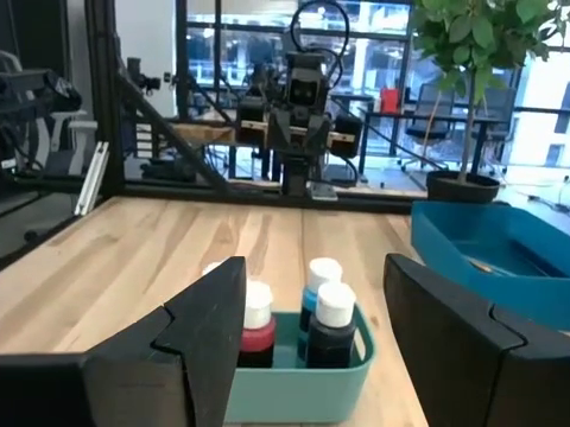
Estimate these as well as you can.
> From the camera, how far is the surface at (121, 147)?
74.6 centimetres, roughly.
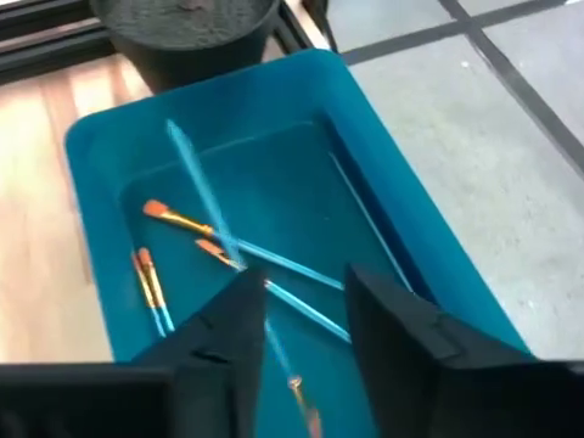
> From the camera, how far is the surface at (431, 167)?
132.5 centimetres, roughly.
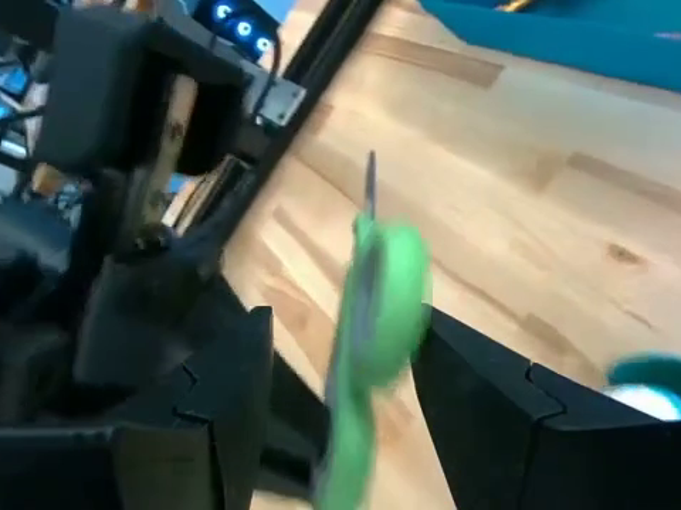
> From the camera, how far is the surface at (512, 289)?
33.0 centimetres, roughly.
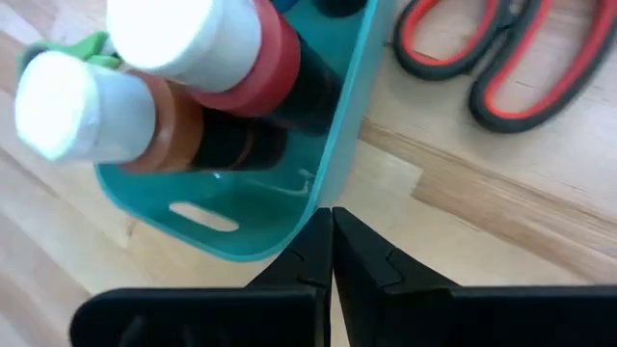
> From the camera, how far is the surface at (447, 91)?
13.5 centimetres, roughly.
